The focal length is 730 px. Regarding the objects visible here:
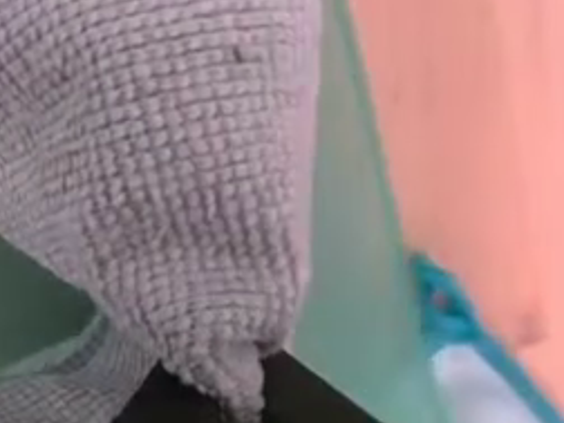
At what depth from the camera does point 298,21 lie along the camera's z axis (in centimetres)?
10.0

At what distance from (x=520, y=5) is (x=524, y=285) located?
0.07 metres

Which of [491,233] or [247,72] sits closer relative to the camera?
[247,72]

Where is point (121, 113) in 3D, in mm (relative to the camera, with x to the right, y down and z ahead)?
(-21, -13, 93)

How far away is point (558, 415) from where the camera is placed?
8.00 inches

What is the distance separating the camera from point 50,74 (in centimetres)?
9.4

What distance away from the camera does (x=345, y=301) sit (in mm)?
180

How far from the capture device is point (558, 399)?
0.20m

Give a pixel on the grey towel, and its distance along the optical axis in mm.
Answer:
(108, 126), 93 mm

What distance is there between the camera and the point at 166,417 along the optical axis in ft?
0.24

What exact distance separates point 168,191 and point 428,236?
106 mm

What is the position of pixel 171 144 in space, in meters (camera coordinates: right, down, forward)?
(-0.015, -0.009, 0.093)

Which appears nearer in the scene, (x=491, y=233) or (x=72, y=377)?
(x=72, y=377)

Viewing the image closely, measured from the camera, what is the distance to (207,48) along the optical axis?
94 millimetres

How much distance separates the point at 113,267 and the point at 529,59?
13.5 cm

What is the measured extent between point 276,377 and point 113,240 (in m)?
0.03

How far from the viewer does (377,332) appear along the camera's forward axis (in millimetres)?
184

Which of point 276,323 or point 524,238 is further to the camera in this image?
point 524,238
